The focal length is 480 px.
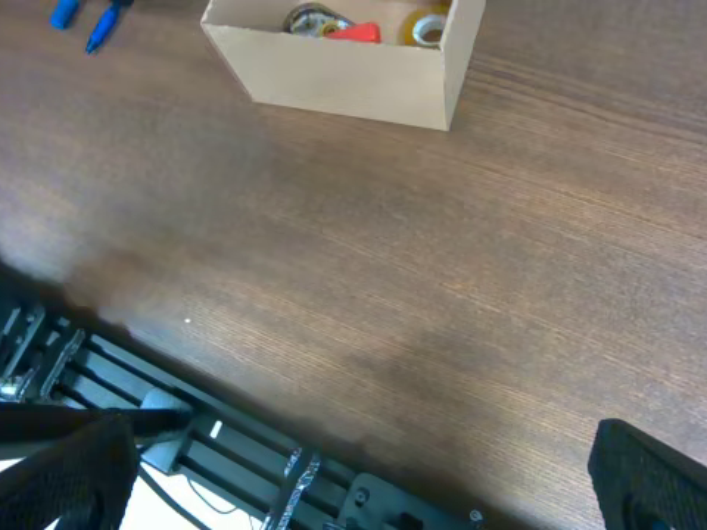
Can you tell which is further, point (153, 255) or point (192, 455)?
point (153, 255)

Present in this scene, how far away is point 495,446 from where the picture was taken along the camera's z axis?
32.9 cm

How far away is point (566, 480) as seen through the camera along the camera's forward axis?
31.2 centimetres

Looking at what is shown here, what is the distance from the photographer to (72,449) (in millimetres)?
77

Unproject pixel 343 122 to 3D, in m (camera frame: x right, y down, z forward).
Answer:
(-0.008, -0.129, 0.433)

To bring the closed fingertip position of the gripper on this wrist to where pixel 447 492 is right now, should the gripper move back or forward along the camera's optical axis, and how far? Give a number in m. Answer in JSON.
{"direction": "forward", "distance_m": 0.233}

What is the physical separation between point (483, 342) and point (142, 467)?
284 millimetres

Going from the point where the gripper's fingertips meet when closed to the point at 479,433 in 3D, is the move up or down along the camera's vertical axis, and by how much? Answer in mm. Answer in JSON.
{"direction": "down", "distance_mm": 84}

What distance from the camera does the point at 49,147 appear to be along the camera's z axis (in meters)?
0.509

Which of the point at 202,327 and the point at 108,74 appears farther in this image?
the point at 108,74

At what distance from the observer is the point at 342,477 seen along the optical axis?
332 millimetres

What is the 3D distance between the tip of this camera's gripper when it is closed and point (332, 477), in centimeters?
26.6

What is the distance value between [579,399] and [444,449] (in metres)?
0.100

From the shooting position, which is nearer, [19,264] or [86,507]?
[86,507]

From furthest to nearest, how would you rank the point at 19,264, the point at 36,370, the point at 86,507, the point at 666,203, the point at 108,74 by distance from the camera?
the point at 108,74 → the point at 19,264 → the point at 36,370 → the point at 666,203 → the point at 86,507

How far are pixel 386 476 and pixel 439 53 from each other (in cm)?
29.2

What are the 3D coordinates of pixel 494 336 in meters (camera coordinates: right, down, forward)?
(0.104, 0.053, 0.350)

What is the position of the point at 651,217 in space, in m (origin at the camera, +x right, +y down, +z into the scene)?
(0.222, -0.036, 0.347)

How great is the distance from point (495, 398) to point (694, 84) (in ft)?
0.963

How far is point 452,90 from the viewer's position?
38.0 centimetres

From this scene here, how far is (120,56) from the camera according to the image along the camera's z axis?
524 mm

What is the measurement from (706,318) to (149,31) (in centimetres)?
58.8

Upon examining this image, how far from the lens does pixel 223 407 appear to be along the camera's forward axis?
365 mm

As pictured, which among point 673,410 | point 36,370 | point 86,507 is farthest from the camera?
point 36,370

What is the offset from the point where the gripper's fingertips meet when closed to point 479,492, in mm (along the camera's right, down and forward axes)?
(84, 121, 228)

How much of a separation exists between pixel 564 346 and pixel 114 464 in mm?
316

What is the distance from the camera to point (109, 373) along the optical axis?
0.394 meters
